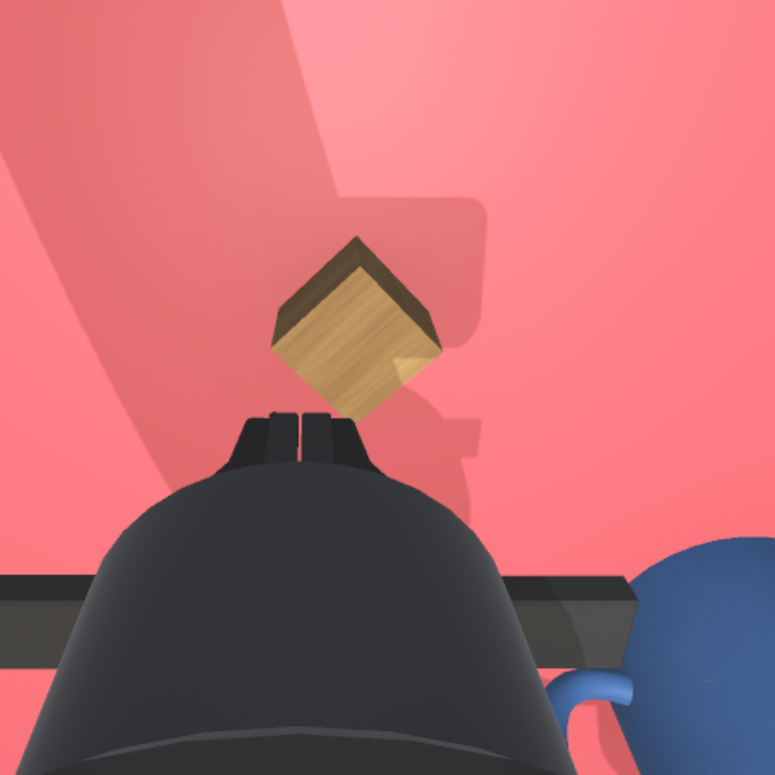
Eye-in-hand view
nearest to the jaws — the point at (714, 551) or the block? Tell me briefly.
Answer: The answer is the block.
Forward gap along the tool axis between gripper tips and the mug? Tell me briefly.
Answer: 0.024 metres in the pointing direction.
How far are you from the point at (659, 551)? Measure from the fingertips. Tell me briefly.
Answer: 0.162 metres away.
